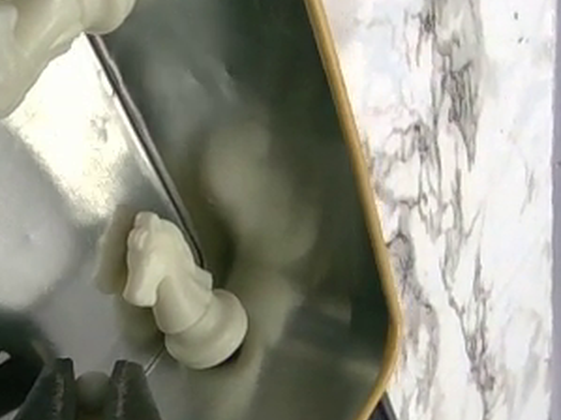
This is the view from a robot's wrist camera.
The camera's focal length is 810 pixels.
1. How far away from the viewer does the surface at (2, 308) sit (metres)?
0.136
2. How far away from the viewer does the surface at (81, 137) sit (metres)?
0.143
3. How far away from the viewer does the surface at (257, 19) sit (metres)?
0.115
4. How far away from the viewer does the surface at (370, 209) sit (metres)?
0.134
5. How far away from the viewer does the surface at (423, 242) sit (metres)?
0.281
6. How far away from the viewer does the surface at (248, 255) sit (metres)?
0.166
